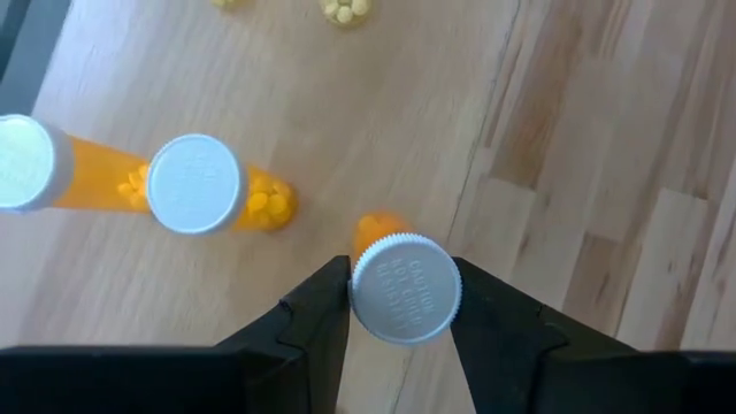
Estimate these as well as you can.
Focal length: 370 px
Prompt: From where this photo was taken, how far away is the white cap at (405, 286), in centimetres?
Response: 9 centimetres.

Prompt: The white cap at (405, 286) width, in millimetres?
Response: 27 millimetres.

